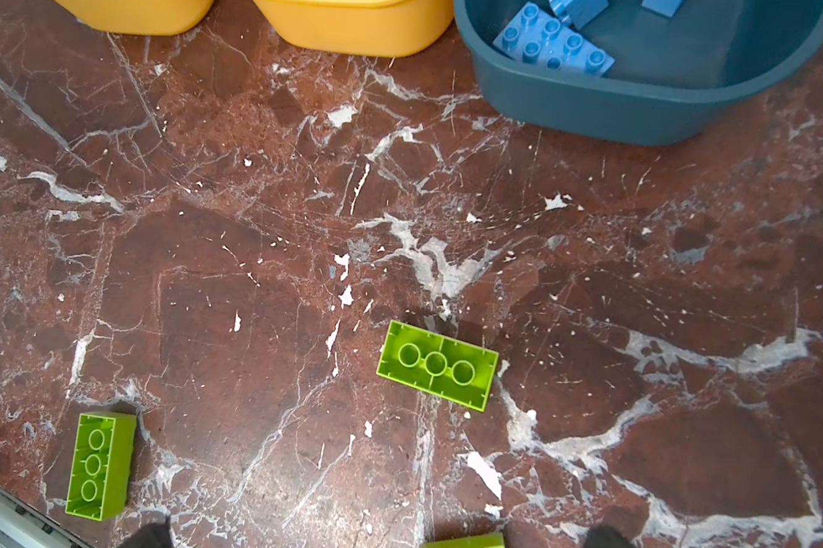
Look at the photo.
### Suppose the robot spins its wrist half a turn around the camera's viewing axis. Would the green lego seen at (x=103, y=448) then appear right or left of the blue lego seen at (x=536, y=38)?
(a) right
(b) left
(a)

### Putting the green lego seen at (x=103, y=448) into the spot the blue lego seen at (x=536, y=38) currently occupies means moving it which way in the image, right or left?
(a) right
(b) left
(a)

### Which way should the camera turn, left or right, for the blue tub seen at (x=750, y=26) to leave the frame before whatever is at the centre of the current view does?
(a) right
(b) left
(b)

